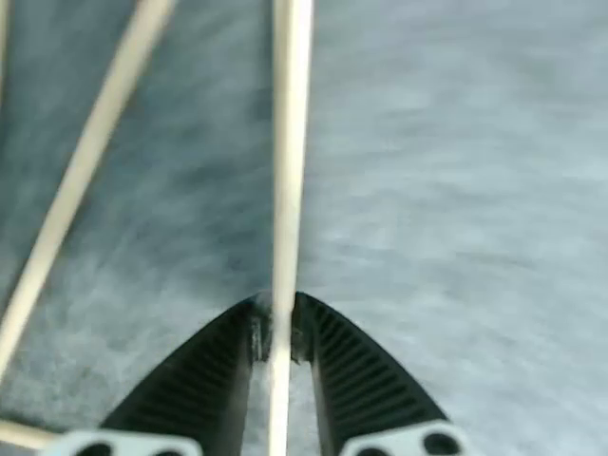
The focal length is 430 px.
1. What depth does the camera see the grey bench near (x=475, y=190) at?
About 13.9 cm
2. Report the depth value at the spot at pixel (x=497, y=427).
About 16.3 cm
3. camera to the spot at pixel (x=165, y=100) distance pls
About 13.0 cm
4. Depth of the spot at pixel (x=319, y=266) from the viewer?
About 14.3 cm
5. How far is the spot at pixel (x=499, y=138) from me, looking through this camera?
About 13.5 cm
